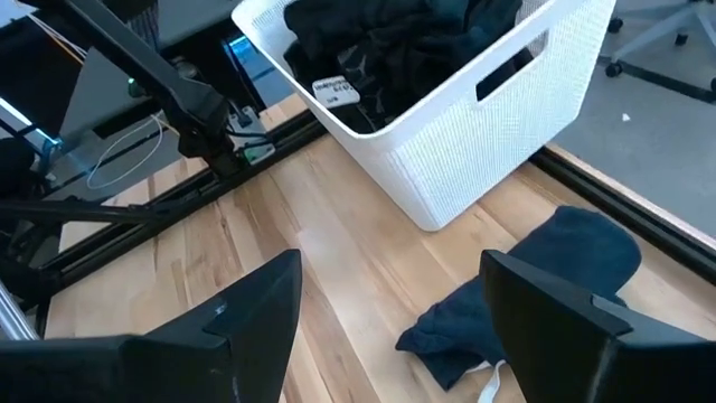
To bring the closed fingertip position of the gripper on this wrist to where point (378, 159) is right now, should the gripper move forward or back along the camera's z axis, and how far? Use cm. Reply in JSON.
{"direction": "forward", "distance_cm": 20.2}

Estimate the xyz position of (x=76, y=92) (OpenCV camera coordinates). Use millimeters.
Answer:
(-800, -307, 1000)

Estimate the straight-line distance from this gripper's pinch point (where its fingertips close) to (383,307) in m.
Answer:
0.325

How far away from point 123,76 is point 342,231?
0.858m

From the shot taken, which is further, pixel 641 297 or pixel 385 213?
pixel 385 213

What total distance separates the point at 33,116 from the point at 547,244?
11.756 ft

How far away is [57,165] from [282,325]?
144.66 inches

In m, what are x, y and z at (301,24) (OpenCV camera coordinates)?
(-0.071, -0.201, 0.408)

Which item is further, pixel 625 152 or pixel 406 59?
pixel 625 152

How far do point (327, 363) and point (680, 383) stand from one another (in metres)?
0.387

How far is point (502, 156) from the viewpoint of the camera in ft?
1.358

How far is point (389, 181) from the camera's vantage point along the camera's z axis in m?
0.375

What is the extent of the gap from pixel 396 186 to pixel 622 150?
1.496m

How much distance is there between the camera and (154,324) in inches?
19.59

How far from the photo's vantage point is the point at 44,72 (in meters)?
2.519

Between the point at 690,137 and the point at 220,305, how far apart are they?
188.2 centimetres

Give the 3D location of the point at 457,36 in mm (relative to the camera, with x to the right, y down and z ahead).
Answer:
(97, -175, 381)

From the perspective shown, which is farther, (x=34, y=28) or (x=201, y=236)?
(x=34, y=28)

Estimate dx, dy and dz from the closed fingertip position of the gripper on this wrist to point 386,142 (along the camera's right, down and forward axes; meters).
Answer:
(0.007, -0.066, 0.179)

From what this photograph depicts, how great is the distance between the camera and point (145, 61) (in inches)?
18.88

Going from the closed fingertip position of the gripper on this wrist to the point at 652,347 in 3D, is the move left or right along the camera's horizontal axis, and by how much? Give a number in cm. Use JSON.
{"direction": "right", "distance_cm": 3.1}

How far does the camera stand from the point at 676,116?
1.480 meters

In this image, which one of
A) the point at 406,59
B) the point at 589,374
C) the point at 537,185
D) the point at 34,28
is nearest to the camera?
the point at 589,374

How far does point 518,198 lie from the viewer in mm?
453

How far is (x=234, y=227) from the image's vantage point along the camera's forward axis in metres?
0.573

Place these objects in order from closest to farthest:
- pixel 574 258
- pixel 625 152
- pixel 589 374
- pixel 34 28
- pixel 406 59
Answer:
pixel 589 374, pixel 574 258, pixel 406 59, pixel 625 152, pixel 34 28

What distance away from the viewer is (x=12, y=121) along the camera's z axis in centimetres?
261.0
